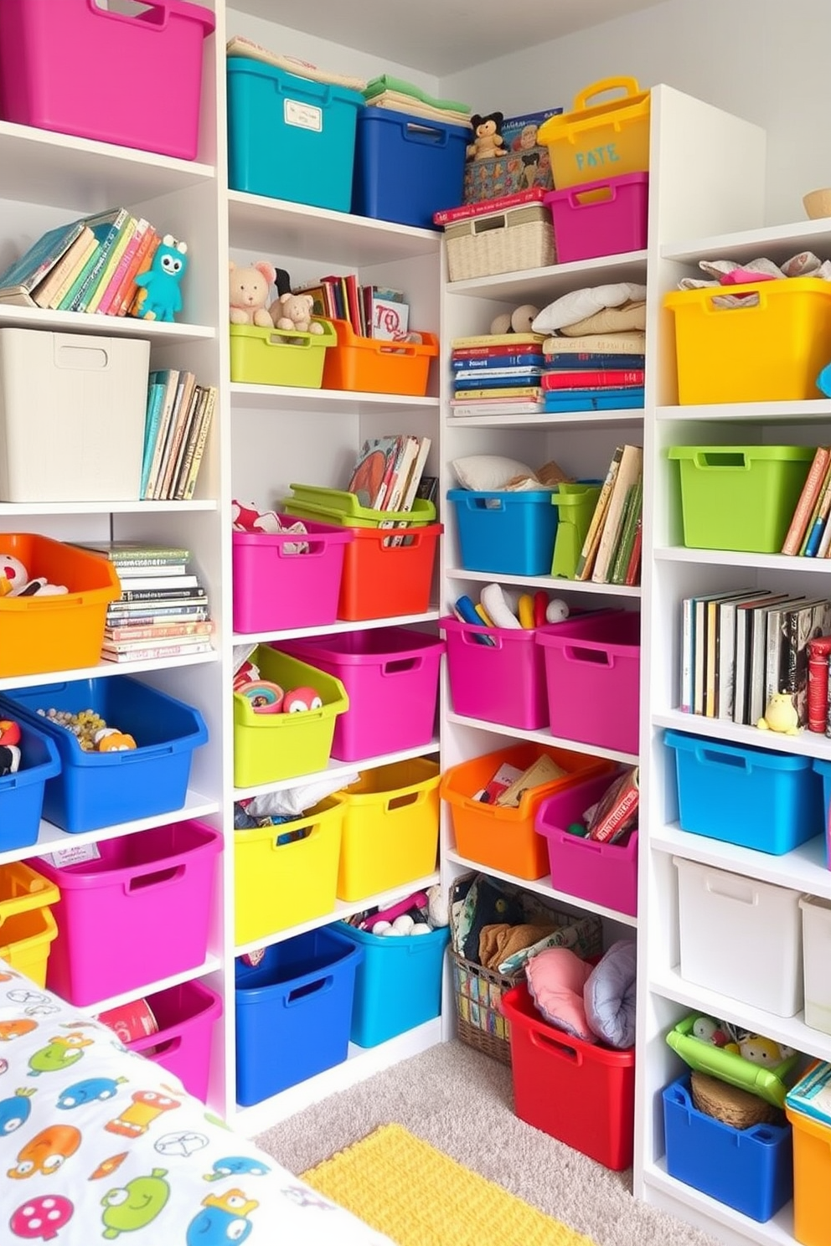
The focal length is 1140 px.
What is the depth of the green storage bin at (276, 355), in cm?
235.5
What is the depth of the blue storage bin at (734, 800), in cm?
212.5
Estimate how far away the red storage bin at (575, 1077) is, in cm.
238.7
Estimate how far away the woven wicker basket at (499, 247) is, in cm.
245.5
